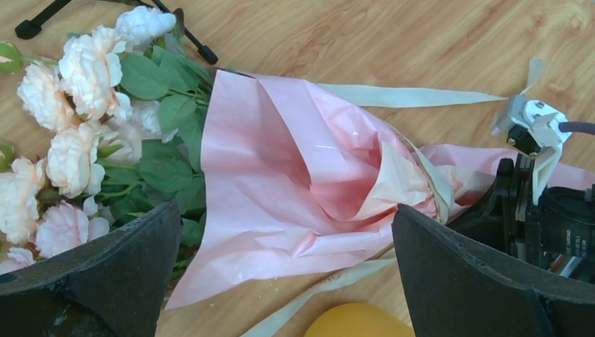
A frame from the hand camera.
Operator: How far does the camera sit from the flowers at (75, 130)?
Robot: 12.3 in
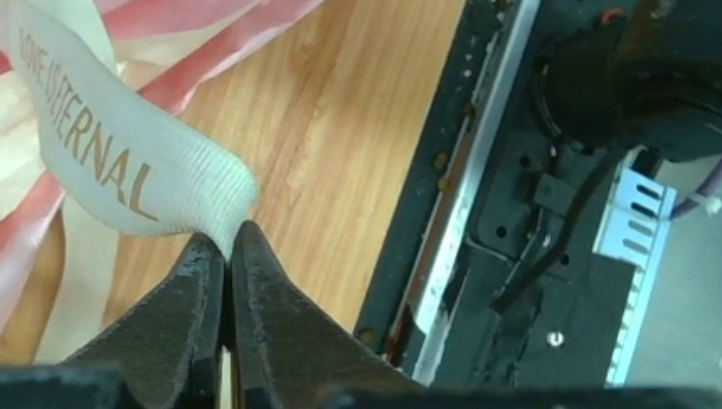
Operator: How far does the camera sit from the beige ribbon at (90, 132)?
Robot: 6.0 in
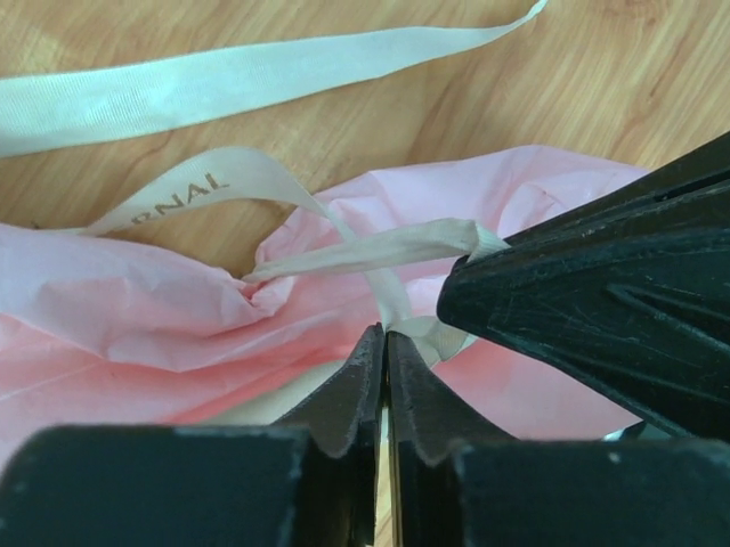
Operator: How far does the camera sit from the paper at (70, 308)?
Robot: 5.4 in
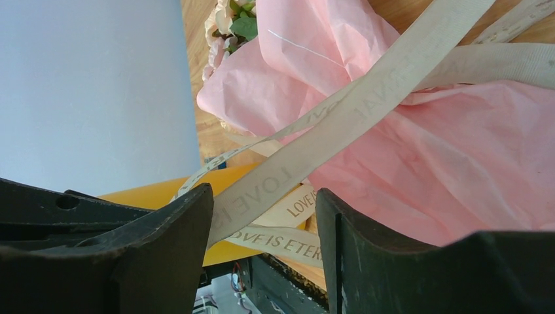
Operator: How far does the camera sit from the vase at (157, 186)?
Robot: 12.1 in
